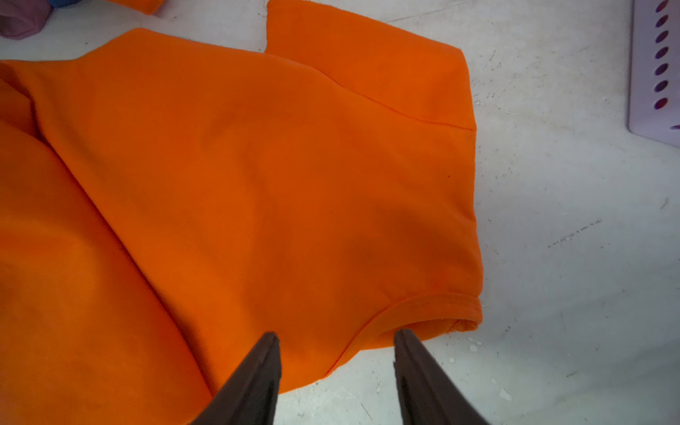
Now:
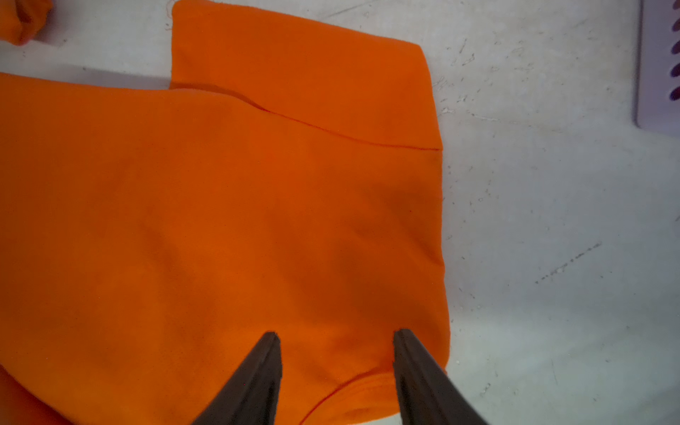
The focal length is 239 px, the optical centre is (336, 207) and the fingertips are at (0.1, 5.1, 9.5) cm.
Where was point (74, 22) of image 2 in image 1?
[183, 4]
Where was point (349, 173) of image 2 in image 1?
[402, 140]
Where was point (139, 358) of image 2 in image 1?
[235, 261]
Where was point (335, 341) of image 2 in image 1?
[388, 269]
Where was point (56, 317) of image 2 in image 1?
[172, 221]
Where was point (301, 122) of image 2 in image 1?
[366, 96]
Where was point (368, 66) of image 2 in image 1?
[420, 60]
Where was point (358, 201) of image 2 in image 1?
[409, 162]
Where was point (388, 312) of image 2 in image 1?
[432, 252]
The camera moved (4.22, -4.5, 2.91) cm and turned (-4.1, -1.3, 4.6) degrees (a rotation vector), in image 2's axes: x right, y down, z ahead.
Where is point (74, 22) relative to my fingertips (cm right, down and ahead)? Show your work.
Match in image 1: (183, 4)
Lens distortion: small
With the camera's turn undone = (183, 4) rotated by (4.1, 1.3, -4.6) degrees = (164, -10)
Disparity in x = 164 − 74 = 90 px
Pixels from centre = 164 − 336 = -172 px
Depth = (focal length × move right − pixels from centre × move ahead) / disparity = (239 × 4.22 − (-172) × 2.91) / 90 = (1008.58 − (-500.52)) / 90 = 1509.1 / 90 = 16.8 cm
Right of the camera ≈ -18.5 cm
Down from the camera ≈ -12.2 cm
From the fingertips = (right, down, depth) − fingertips = (-18.5, -12.2, 16.8) − (0.1, 5.1, 9.5) = (-18.6, -17.3, 7.3) cm
Between the fingers? no
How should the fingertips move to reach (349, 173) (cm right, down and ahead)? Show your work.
Match in image 1: (402, 140)
Lens distortion: small
With the camera's turn undone = (402, 140) rotated by (4.1, 1.3, -4.6) degrees = (403, 115)
Disparity in y = 115 − 173 = -58 px
Pixels from centre = 115 − 207 = -92 px
Depth = (focal length × move down − pixels from centre × move ahead) / disparity = (239 × (-4.5) − (-92) × 2.91) / (-58) = (-1075.5 − (-267.72)) / (-58) = -807.78 / (-58) = 13.9 cm
Right of the camera = (x − centre x) × depth / focal length = (349 − 336) × 13.9 / 239 = 0.8 cm
Down from the camera = (y − centre y) × depth / focal length = (173 − 207) × 13.9 / 239 = -2.0 cm
From the fingertips = (right, down, depth) − fingertips = (0.8, -2.0, 13.9) − (0.1, 5.1, 9.5) = (0.7, -7.1, 4.4) cm
Between the fingers? no
